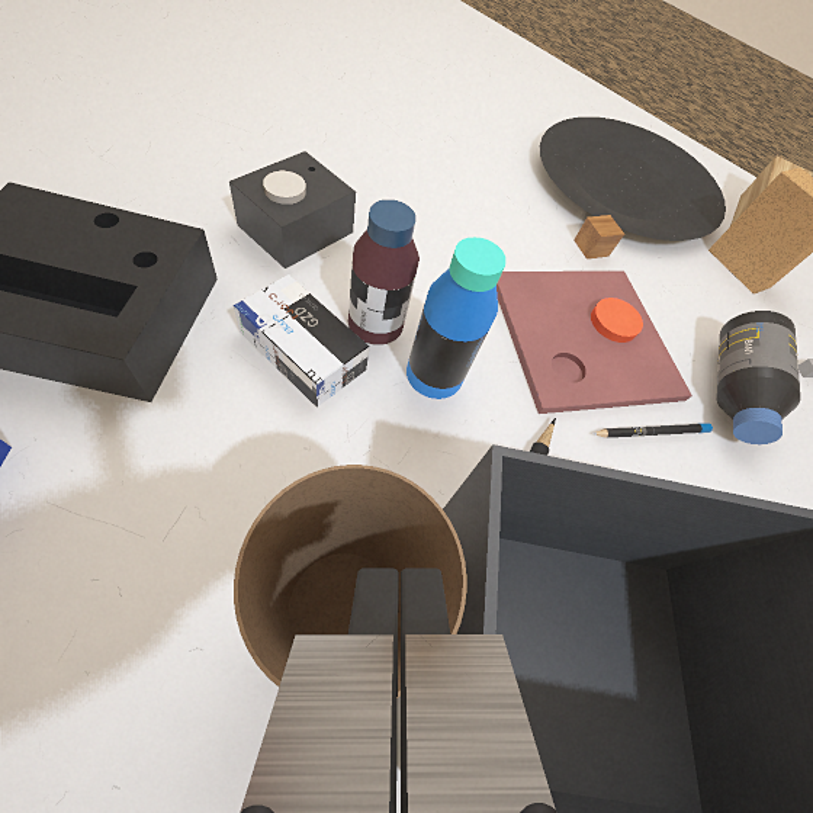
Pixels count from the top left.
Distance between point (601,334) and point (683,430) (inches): 4.0
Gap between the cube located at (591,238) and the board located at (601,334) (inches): 1.0
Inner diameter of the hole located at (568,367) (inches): 1.2
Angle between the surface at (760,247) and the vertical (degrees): 0
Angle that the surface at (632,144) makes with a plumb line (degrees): 73
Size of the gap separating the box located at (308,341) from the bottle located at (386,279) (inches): 0.6
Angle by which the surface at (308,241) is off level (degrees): 90
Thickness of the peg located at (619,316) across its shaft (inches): 1.7
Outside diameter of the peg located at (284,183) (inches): 1.3
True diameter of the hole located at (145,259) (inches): 0.6
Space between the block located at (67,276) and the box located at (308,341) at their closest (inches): 1.4
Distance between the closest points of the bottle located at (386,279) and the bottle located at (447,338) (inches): 0.8
